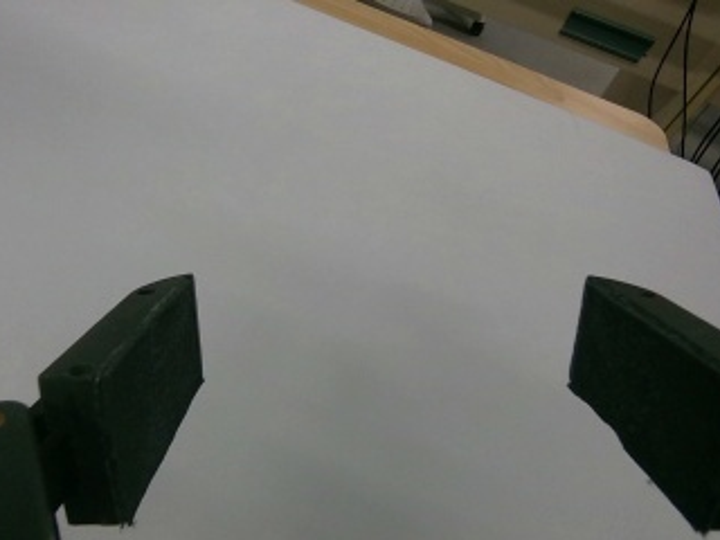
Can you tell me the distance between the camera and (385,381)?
169mm

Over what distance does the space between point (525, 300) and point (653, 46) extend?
1.183 metres

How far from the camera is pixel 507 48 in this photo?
68.61 inches

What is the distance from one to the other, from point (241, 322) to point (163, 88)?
145mm

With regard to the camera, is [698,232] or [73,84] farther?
[698,232]

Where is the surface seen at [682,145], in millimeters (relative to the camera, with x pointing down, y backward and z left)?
(-311, -1235, -802)

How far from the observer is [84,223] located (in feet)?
0.585

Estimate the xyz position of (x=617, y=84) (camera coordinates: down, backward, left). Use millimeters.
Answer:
(-555, -1478, -769)

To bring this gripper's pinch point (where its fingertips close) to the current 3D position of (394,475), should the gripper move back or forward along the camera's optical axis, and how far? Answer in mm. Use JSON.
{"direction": "forward", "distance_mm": 36}

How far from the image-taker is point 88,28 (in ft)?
0.863

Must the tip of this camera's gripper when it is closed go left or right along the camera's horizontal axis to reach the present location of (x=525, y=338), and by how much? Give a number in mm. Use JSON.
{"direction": "right", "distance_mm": 61}

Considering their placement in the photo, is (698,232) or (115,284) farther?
(698,232)

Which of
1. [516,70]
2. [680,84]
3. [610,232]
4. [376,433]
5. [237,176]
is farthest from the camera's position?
[680,84]

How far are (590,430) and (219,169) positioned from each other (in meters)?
0.182

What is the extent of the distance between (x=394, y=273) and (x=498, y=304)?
0.045 meters

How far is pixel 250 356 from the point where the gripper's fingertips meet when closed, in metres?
0.068

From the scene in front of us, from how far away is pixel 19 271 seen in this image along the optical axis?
0.159 meters

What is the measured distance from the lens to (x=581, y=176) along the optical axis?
0.289 m

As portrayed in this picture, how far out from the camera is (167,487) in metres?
0.130

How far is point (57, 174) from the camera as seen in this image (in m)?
0.190

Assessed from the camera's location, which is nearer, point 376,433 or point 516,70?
point 376,433

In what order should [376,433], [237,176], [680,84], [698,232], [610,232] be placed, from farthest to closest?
[680,84]
[698,232]
[610,232]
[237,176]
[376,433]

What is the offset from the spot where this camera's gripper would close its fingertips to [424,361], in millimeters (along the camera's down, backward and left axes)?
(27, -66, -18)

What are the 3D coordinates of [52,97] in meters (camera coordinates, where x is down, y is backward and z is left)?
(-0.079, -0.218, 0.141)

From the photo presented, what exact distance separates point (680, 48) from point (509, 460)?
4.156 feet

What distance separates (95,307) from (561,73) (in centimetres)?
189.5

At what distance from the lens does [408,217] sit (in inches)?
8.94
